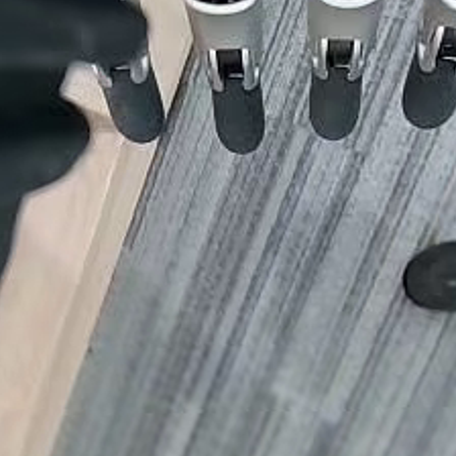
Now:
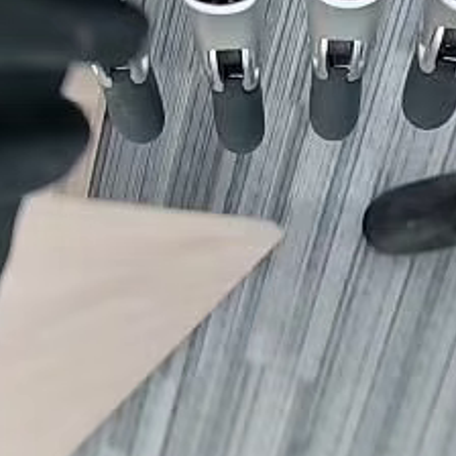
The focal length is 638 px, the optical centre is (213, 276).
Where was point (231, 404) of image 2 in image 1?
[251, 436]
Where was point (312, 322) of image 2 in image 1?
[342, 366]
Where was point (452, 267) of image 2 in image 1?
out of view
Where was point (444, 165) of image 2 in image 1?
out of view
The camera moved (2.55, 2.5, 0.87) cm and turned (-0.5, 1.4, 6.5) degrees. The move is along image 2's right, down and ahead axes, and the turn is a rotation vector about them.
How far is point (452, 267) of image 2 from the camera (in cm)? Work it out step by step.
In image 1: out of view, so can't triangulate
Depth ≈ 61.8 cm
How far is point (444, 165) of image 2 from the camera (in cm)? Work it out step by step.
In image 1: out of view, so can't triangulate
Depth ≈ 60.9 cm
